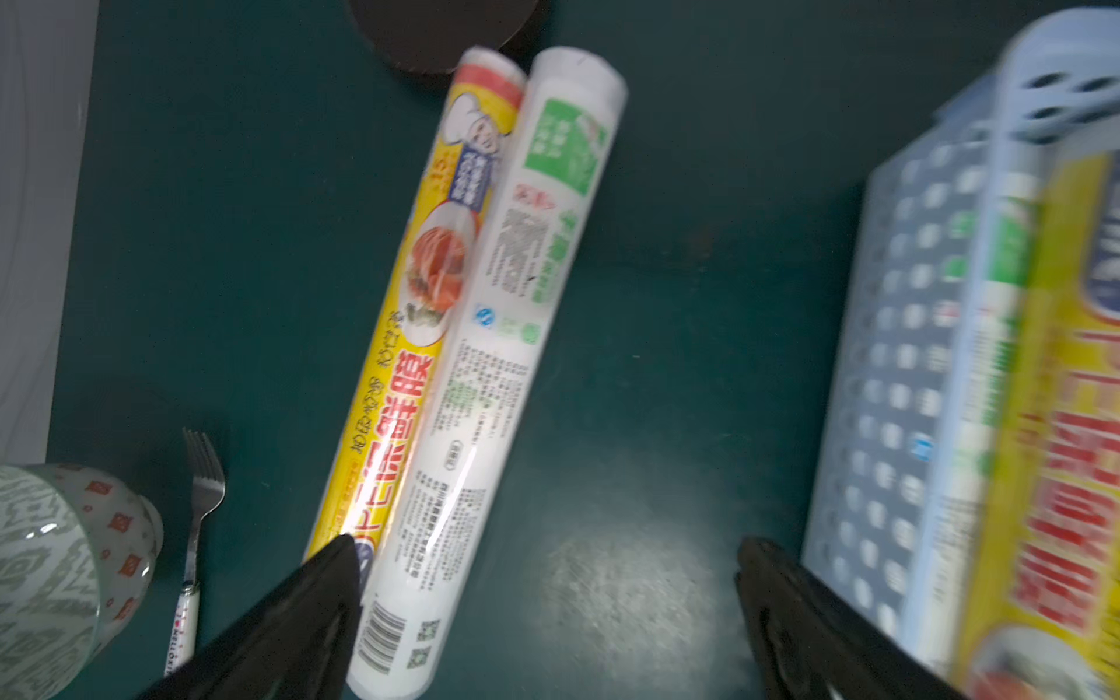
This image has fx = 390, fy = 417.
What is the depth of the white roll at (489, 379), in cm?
18.3
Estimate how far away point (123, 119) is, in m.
0.256
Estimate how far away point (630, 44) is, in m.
0.210
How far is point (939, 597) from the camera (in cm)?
14.7
